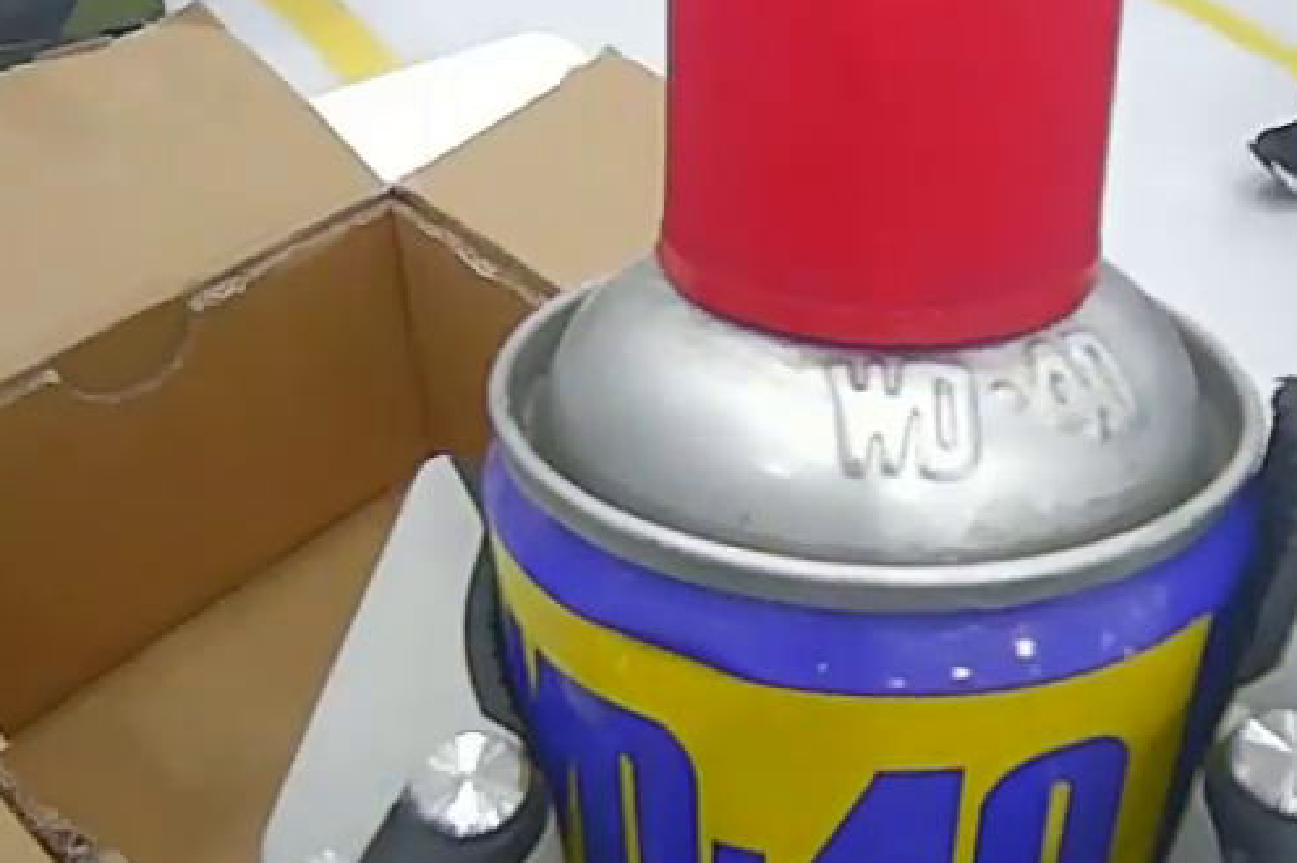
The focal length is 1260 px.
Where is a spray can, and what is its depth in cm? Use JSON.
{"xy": [866, 516], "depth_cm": 8.5}
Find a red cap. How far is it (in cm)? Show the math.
Location: (890, 84)
Opposite edges: (668, 103), (1107, 116)
Span in the image = √((1107 − 668)² + (116 − 103)²) = 439 px
True span ≈ 3.1 cm
Distance from the camera = focal length × true span ÷ span in the image = 1260 × 3.1 ÷ 439 = 8.9 cm
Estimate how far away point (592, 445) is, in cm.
9.3
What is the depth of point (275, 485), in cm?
52.7
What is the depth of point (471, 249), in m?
0.475
